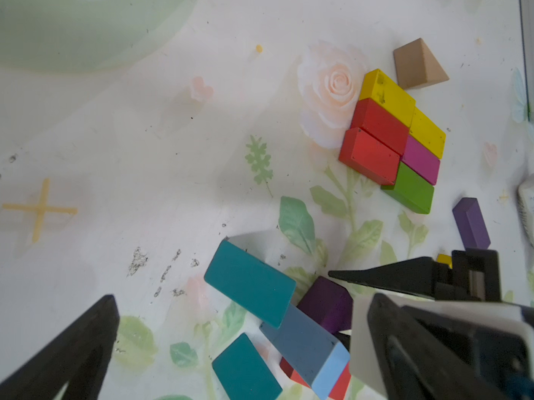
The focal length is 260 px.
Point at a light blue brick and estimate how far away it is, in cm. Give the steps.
Location: (311, 349)
Edges: (290, 364), (328, 332)
Apparent size = √((328 - 290)² + (364 - 332)²) = 50 px
True size ≈ 3.0 cm
Depth = focal length × true size / apparent size = 260 × 3.0 / 50 = 15.6 cm
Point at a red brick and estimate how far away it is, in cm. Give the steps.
Location: (367, 155)
Edges: (360, 173), (379, 141)
Apparent size = √((379 - 360)² + (173 - 141)²) = 37 px
True size ≈ 3.3 cm
Depth = focal length × true size / apparent size = 260 × 3.3 / 37 = 23.2 cm
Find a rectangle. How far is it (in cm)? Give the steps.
Location: (237, 273)
Edges: (211, 261), (288, 306)
Apparent size = √((288 - 211)² + (306 - 261)²) = 89 px
True size ≈ 5.7 cm
Depth = focal length × true size / apparent size = 260 × 5.7 / 89 = 16.7 cm
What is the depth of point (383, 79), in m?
0.246
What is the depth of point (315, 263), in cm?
21.9
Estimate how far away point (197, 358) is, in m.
0.173
